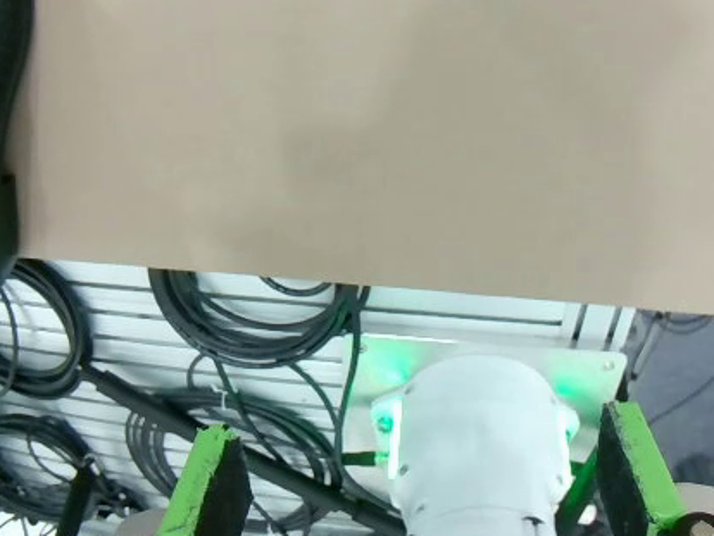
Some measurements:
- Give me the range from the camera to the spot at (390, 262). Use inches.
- 12.3 in
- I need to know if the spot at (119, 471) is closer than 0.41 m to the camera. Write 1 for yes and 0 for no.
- 0
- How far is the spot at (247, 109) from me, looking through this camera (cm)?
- 27.7 cm
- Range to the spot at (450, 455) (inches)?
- 17.5 in
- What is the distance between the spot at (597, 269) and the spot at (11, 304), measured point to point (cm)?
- 52.8 cm
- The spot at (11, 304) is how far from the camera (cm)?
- 55.3 cm
